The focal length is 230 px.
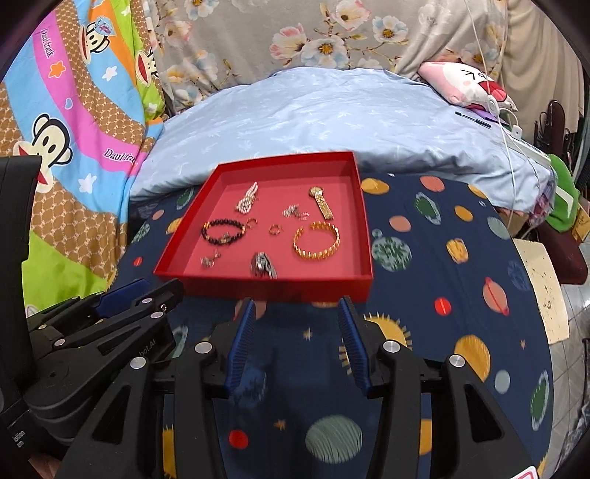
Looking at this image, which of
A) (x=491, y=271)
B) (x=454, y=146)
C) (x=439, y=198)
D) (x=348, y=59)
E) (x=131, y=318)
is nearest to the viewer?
(x=131, y=318)

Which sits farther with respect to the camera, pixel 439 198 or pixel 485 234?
pixel 439 198

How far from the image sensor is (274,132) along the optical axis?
465 millimetres

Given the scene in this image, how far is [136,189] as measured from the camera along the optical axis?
423 millimetres

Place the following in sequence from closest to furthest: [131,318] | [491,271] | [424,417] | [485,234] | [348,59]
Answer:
[131,318]
[424,417]
[491,271]
[485,234]
[348,59]

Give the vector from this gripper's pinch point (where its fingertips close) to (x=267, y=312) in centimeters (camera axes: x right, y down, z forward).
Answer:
(-3.2, 3.2, 10.6)

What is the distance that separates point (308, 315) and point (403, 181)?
281 mm

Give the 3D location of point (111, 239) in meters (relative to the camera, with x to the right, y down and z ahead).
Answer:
(-0.384, -0.018, 0.358)

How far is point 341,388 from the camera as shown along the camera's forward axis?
17.4cm

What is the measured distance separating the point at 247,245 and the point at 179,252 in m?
0.096

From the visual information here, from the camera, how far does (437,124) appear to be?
447 millimetres

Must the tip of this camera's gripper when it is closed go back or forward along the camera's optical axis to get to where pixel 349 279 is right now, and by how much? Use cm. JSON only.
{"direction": "forward", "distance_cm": 6.2}

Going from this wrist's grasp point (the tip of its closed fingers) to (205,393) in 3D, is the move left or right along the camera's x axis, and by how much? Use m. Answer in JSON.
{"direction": "left", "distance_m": 0.029}

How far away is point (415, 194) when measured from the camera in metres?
0.327

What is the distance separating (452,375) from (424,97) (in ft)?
3.177

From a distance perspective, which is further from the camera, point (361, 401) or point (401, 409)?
point (361, 401)

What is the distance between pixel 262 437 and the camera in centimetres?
15.2

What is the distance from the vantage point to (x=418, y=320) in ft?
0.661

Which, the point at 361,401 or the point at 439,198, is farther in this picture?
the point at 439,198

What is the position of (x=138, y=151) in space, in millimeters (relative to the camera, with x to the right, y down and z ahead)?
(-463, -282, 508)

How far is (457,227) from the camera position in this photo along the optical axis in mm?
270

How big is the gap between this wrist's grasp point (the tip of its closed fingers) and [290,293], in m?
0.093

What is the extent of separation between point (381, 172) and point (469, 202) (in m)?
0.174

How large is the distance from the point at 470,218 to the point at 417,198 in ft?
0.316

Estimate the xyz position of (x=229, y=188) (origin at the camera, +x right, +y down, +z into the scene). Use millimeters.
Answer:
(-124, -110, 402)

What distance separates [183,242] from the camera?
291 millimetres

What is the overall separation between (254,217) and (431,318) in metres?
0.275
